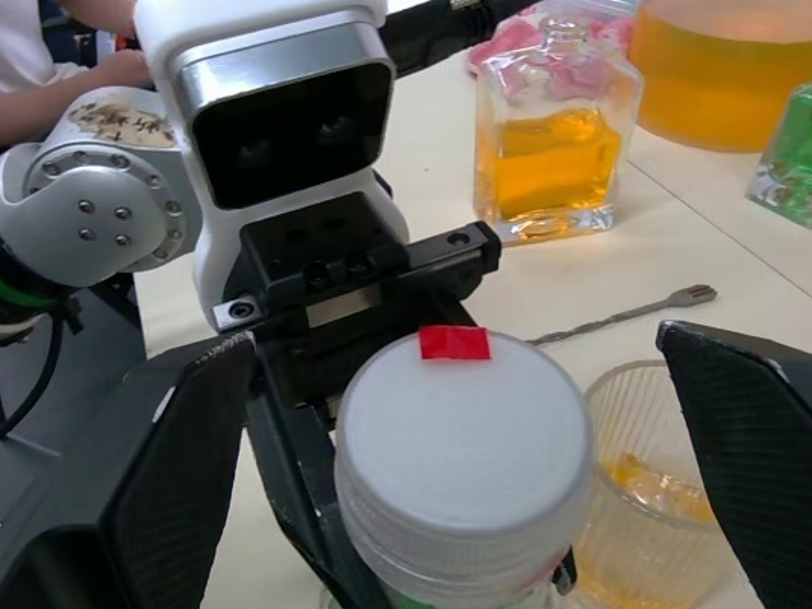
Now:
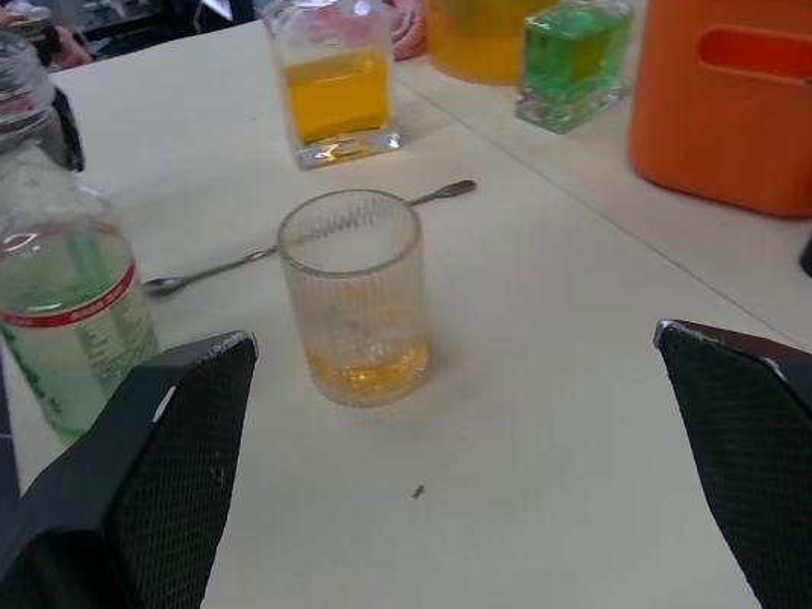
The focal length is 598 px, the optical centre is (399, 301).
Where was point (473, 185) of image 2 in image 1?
[712, 293]
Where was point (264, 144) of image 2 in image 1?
[443, 206]
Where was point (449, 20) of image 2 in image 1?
[665, 69]
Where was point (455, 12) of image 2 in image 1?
[675, 61]
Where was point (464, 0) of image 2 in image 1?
[692, 49]
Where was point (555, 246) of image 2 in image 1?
out of view
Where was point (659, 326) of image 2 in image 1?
on the gripper
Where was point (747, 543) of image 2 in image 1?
on the gripper
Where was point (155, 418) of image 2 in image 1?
on the gripper
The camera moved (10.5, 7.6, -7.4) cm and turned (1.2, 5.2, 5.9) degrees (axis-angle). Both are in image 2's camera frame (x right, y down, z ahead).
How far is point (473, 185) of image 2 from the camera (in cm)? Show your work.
Same point in image 1: (712, 293)
Lens distortion: small
Corrected for the turn = (712, 293) rotated by (-1.2, -5.2, -5.9) degrees = (644, 278)
Shift in x = 644 - 473 = 171 px
Pixels from centre = 644 - 399 = 245 px
Depth = (focal length * move right - pixels from centre * move ahead) / shift = (598 * 10.5 - 245 * (-7.4)) / 171 = (6279 - (-1813)) / 171 = 8092 / 171 = 47.3 cm
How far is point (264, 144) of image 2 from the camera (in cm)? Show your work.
Same point in image 1: (443, 206)
Lens distortion: small
Corrected for the turn = (443, 206) rotated by (-1.2, -5.2, -5.9) degrees = (379, 218)
Shift in x = 379 - 264 = 115 px
Pixels from centre = 379 - 399 = -20 px
Depth = (focal length * move right - pixels from centre * move ahead) / shift = (598 * 10.5 - (-20) * (-7.4)) / 115 = (6279 - 148) / 115 = 6131 / 115 = 53.3 cm
